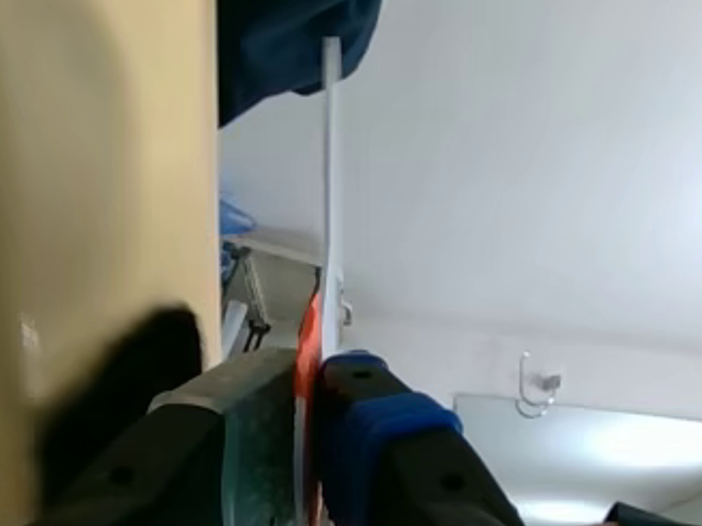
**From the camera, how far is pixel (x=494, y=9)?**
Roughly 138 cm

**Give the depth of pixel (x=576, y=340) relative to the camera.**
Roughly 250 cm

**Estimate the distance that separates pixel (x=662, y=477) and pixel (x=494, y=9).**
Roughly 185 cm

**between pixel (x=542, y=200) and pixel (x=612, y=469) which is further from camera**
Pixel (x=612, y=469)

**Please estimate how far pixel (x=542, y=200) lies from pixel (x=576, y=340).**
Roughly 78 cm

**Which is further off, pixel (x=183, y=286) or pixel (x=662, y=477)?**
Pixel (x=662, y=477)

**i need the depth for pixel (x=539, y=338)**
Roughly 253 cm

